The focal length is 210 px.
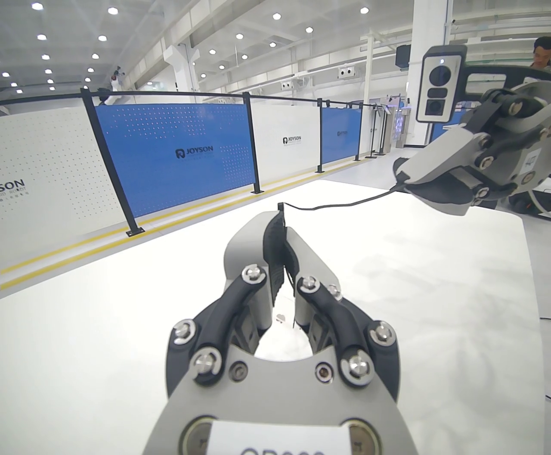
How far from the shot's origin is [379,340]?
71mm

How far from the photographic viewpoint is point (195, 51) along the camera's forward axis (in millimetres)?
5898

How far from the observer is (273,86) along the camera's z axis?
21.256 ft

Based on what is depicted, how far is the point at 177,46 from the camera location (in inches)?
223.44

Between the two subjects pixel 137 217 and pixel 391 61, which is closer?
pixel 137 217

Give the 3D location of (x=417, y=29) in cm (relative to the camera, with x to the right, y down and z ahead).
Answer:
(278.8, -408.7, 378.8)

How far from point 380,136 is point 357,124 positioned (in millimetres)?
904

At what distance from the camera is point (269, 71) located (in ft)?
20.919

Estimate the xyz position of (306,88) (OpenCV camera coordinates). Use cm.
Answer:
(83.5, -457.3, 660.5)

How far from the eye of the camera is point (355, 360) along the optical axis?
63mm

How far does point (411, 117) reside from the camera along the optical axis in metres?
4.485

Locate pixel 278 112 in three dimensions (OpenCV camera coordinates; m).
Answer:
(-0.034, -1.432, 2.510)

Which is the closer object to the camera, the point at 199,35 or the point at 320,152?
the point at 320,152

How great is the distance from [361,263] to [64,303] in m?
0.469

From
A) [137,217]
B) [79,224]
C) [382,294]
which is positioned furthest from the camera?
[137,217]

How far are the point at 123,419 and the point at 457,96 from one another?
0.446 meters

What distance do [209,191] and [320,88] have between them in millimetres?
6381

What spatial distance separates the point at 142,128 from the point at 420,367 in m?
2.120

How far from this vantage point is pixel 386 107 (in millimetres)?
4035

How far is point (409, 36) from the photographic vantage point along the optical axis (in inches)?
189.71

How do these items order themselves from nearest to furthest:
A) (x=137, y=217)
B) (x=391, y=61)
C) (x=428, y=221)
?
1. (x=428, y=221)
2. (x=137, y=217)
3. (x=391, y=61)

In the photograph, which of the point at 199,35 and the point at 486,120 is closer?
the point at 486,120

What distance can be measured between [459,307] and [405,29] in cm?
738.4
